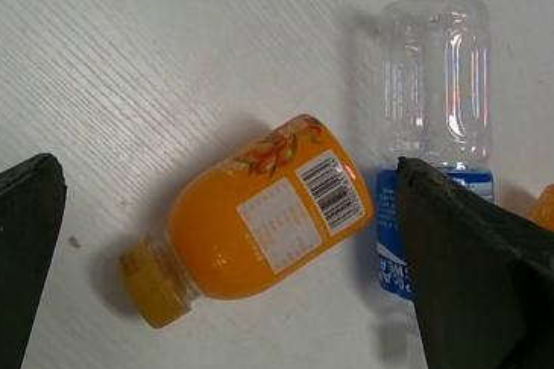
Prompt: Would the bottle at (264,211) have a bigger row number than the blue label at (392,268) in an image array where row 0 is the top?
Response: no

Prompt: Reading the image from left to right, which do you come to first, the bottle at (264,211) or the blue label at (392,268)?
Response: the bottle

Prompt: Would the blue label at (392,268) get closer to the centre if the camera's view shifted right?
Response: yes

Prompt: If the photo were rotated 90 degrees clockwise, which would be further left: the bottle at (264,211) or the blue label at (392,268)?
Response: the blue label

